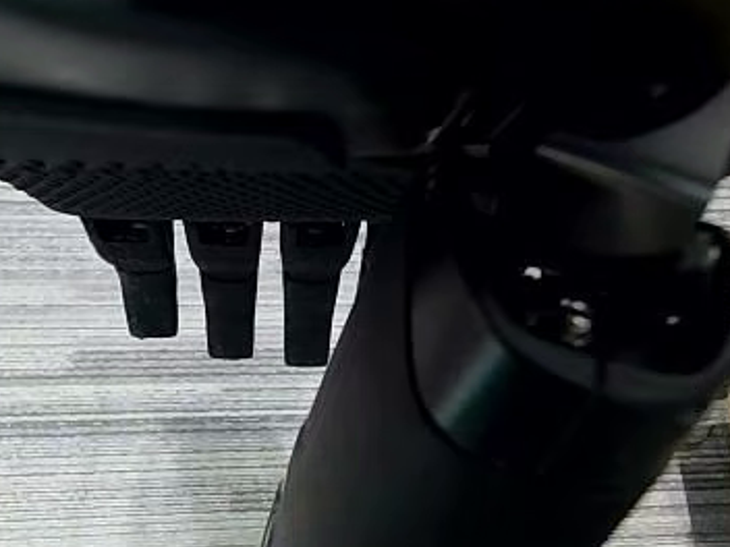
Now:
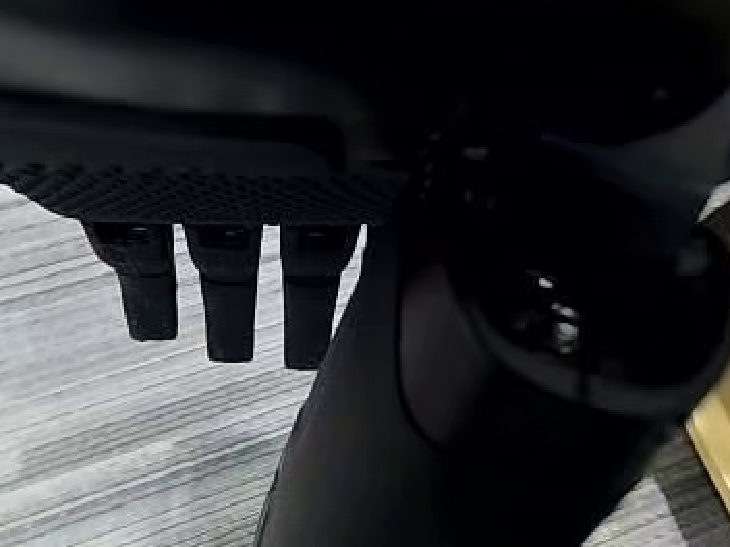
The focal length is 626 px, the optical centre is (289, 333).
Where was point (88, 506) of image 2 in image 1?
[123, 423]
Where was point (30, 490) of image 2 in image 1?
[74, 389]
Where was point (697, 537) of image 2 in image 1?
out of view
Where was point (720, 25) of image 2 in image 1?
on the gripper
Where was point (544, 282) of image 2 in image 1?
on the gripper
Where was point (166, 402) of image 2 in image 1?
hidden
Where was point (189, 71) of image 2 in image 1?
on the gripper
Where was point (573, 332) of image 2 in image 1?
on the gripper
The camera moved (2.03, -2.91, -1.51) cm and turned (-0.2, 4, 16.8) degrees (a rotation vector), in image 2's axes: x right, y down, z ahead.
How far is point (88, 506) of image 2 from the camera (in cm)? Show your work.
Match in image 1: (123, 423)
Lens distortion: small
With the camera's turn undone = (123, 423) rotated by (0.2, -4, -16.8) degrees = (110, 474)
Shift in y = 474 − 506 = -32 px
Pixels from centre = 474 − 333 = 141 px
Depth = (focal length × move down − pixels from centre × move ahead) ÷ shift = (626 × (-2.91) − 141 × (-1.51)) ÷ (-32) = (-1821.66 − (-212.91)) ÷ (-32) = -1608.75 ÷ (-32) = 50.3 cm
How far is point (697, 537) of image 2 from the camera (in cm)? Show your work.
Match in image 1: out of view, so can't triangulate
Estimated depth ≈ 56.5 cm
